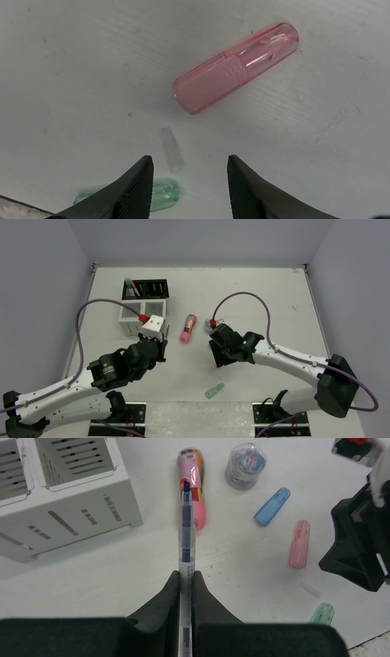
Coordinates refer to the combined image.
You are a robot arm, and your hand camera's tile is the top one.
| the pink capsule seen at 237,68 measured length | 85 mm |
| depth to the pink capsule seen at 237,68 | 189 mm |
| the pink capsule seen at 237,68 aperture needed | 24 mm |
